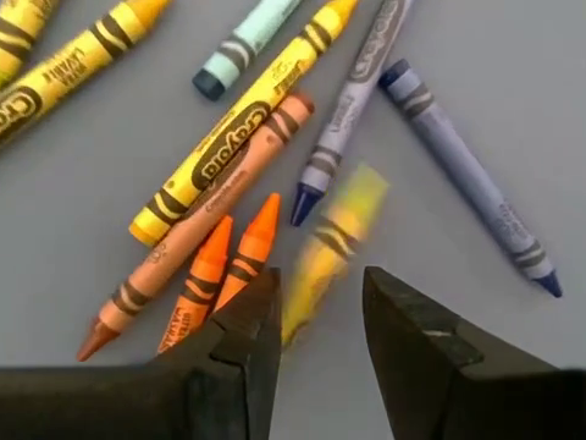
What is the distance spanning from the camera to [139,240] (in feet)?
0.345

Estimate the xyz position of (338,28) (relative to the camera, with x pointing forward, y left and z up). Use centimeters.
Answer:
(10.8, -1.2, 5.2)

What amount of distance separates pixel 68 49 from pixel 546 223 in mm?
147

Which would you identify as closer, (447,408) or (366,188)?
(447,408)

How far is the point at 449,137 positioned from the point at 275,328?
3.01 inches

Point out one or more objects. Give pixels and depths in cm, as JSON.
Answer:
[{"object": "blurred yellow crayon", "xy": [329, 245], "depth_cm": 11.5}]

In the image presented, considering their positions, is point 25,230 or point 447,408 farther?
point 25,230

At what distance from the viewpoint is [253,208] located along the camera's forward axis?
0.363 feet

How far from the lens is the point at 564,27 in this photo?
4.94 inches

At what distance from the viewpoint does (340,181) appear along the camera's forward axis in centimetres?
11.5

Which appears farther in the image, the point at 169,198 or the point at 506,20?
the point at 506,20

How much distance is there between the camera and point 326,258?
0.114 meters

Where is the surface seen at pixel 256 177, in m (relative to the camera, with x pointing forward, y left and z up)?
(0.110, 0.010, 0.012)

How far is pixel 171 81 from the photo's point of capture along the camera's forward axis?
104 mm

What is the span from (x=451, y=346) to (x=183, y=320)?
0.068 m

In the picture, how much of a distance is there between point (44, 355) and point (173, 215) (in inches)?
1.99

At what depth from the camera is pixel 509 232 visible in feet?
0.408

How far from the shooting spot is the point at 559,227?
13.0 cm
